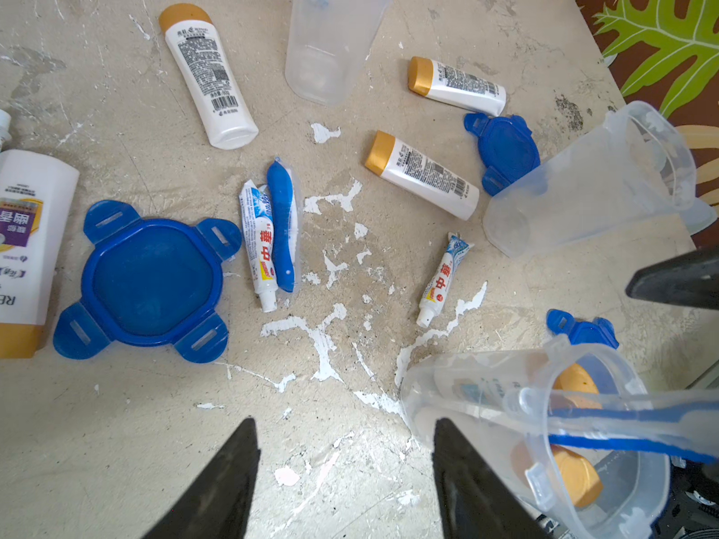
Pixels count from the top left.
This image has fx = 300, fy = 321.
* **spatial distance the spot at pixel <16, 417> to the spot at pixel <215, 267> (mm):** 136
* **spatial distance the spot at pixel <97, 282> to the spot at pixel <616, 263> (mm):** 551
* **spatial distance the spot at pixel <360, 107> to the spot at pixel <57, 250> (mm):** 276
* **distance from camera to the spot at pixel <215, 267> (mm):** 222
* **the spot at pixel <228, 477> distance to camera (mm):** 70
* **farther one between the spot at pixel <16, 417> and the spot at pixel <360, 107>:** spot at pixel <360, 107>
